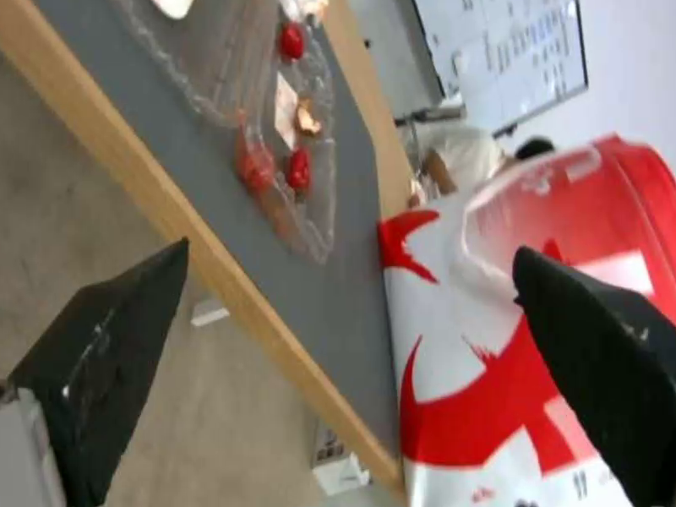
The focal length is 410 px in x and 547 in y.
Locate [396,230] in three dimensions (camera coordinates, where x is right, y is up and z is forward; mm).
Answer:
(75, 23, 534)

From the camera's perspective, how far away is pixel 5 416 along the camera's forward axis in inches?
2.51

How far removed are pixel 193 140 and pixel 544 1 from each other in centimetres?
315.1

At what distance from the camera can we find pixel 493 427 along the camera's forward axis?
36.5 cm

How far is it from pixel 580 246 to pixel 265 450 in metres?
1.259

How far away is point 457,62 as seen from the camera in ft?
10.188

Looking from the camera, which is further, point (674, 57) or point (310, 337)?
point (674, 57)

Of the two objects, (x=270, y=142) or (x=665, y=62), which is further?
(x=665, y=62)

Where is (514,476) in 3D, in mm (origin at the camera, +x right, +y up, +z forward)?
(153, -145, 358)

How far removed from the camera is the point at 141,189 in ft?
0.668

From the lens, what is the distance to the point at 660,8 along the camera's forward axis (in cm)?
264.5

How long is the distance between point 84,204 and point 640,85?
3.406m

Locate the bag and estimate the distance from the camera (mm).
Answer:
[459,411], 386 mm

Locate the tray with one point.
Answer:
(257, 98)

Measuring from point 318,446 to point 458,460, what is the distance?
1457mm

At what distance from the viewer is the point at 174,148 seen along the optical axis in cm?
21.6

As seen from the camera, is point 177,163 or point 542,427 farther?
point 542,427

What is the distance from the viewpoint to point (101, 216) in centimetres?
104.8

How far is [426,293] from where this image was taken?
453mm
